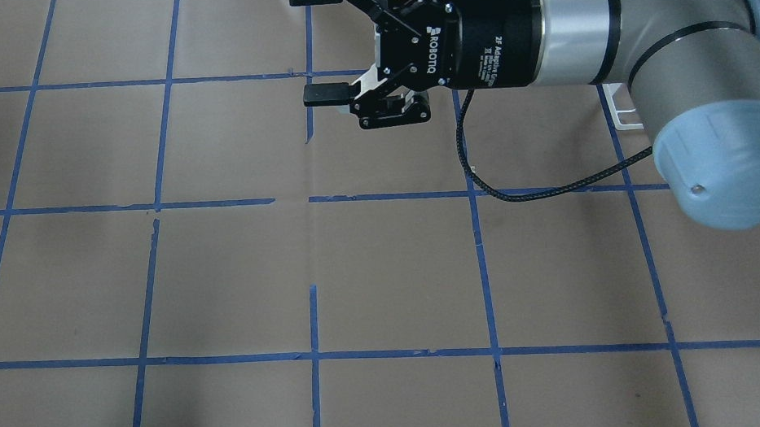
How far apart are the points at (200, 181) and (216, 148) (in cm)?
6.6
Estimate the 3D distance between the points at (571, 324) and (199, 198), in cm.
57.1
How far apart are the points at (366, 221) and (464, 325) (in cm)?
20.6
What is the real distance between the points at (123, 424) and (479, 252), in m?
0.553
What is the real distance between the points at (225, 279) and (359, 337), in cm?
21.1
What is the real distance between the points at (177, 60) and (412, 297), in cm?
57.7
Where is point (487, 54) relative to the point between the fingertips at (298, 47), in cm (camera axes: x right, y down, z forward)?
13.1, 1.7, -4.5
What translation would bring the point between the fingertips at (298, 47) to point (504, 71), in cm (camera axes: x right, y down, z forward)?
14.6, 2.8, -3.6
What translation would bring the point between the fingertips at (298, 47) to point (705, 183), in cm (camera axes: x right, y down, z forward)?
22.4, 11.1, -12.6
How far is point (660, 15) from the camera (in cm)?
37.1
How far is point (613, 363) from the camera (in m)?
0.762
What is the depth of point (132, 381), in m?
0.782
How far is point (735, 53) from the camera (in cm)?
33.0
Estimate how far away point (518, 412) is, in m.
0.744
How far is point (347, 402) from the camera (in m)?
0.759
